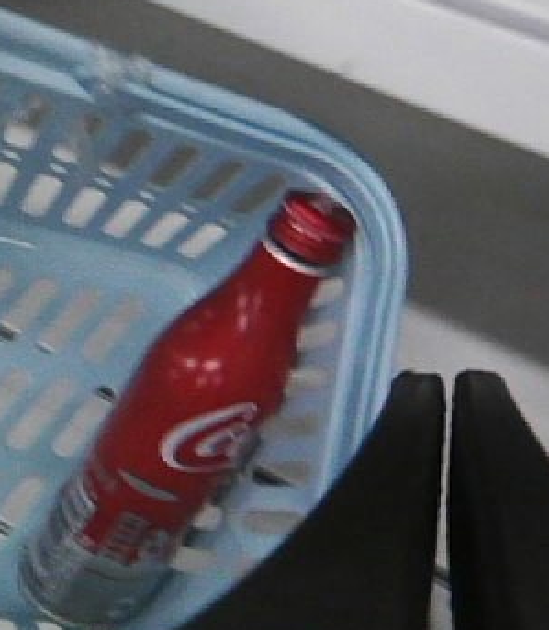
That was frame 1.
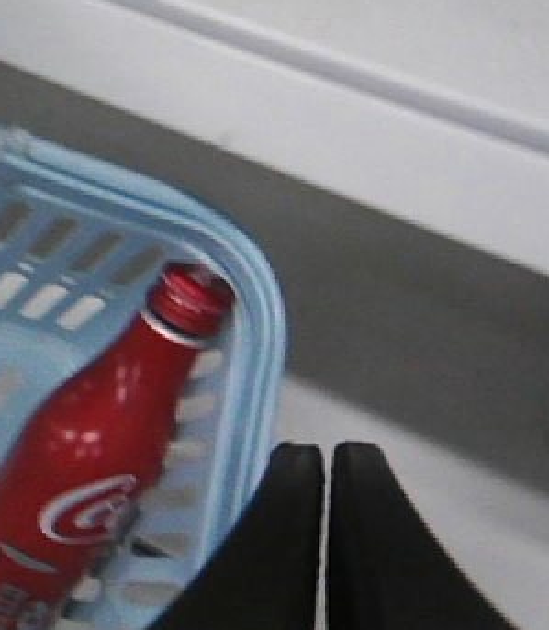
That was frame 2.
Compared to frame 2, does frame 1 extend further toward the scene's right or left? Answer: Left.
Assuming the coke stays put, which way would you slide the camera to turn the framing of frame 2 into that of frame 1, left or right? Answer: Left.
